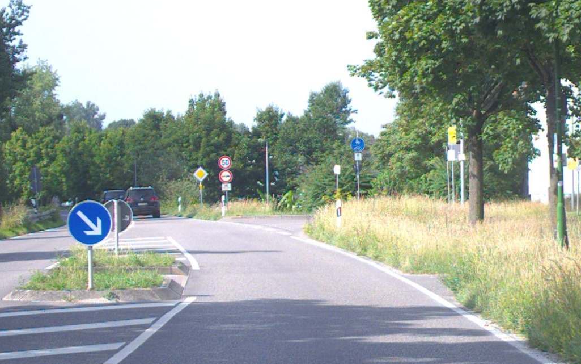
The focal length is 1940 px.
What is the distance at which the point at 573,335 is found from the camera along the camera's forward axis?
17.3 meters

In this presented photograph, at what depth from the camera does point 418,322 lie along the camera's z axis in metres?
22.4

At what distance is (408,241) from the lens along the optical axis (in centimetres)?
4097

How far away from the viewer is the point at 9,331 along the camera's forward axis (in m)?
21.0

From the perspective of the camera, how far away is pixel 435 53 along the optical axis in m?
33.4

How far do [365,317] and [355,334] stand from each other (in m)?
2.89

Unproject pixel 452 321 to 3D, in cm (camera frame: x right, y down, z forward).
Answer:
(191, 163, 2283)

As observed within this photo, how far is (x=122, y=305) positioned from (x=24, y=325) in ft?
11.1

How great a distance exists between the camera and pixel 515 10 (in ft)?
87.0

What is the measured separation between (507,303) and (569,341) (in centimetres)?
576

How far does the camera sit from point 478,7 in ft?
105

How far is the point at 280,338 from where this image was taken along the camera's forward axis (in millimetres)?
20092

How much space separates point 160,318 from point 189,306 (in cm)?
238

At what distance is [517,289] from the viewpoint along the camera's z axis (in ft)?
72.3

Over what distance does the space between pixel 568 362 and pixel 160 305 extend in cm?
859

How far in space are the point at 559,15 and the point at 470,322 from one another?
5.12m

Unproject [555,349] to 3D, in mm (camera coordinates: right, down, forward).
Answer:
(2526, 1585, 18475)

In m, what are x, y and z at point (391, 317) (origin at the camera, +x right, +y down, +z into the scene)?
(1.22, 1.62, 23.38)

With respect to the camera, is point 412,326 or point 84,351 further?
point 412,326
